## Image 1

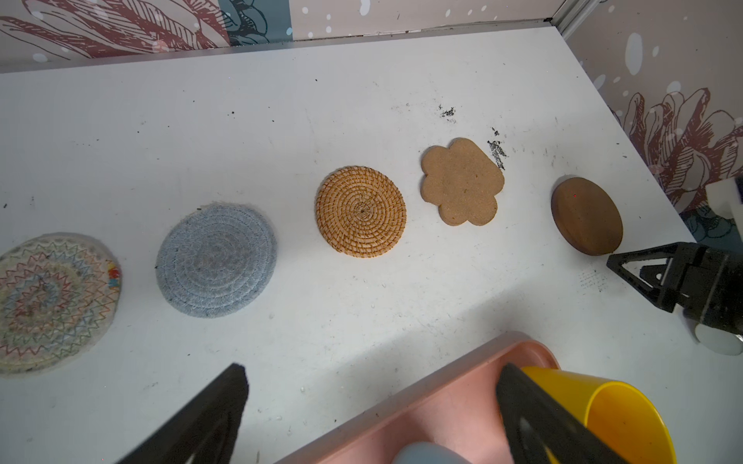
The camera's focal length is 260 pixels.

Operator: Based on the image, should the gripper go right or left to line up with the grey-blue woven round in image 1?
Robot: Left
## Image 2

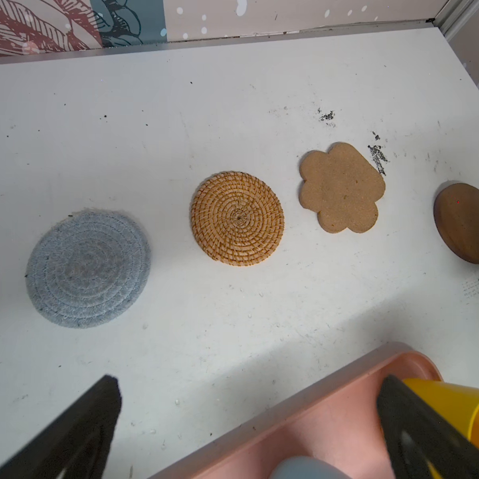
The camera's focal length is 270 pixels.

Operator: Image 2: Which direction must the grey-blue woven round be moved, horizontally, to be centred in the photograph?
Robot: Right
